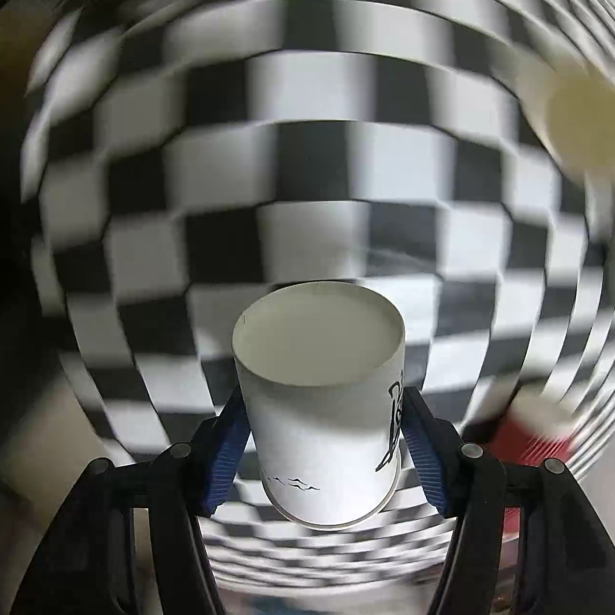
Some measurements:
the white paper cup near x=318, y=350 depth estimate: 8.2 cm
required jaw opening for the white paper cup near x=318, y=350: 4.9 cm
